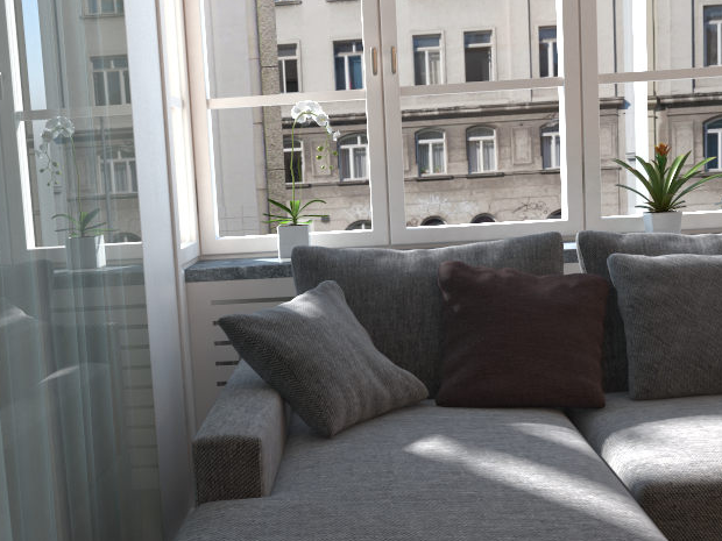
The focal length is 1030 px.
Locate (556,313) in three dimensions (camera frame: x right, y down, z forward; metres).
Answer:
(0.54, 0.12, 2.92)

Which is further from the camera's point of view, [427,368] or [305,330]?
[427,368]

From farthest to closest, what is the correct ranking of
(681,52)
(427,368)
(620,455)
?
(681,52) → (427,368) → (620,455)

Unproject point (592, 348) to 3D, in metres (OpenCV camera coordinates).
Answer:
(0.64, 0.22, 2.90)

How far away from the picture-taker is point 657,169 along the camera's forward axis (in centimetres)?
365

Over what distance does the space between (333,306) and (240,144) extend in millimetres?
58630

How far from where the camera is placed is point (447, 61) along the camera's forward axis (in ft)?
191

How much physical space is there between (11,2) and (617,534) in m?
1.44

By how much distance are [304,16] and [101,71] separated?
5941 cm

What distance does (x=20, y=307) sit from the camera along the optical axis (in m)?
1.75

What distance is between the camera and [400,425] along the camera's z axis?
2685 mm

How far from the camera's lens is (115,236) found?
247cm

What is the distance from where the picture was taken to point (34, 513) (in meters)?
1.76

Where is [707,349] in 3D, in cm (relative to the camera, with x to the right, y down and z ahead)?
(94, 22, 287)

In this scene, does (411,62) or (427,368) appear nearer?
(427,368)

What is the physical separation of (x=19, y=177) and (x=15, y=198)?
46 millimetres

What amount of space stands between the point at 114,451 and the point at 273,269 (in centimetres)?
117

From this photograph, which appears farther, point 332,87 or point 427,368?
point 332,87

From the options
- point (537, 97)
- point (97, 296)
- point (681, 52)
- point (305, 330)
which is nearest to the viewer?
point (97, 296)

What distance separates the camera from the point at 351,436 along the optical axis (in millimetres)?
2605

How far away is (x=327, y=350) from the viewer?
2715mm

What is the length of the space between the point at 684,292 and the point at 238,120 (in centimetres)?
5884

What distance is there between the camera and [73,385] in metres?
2.05
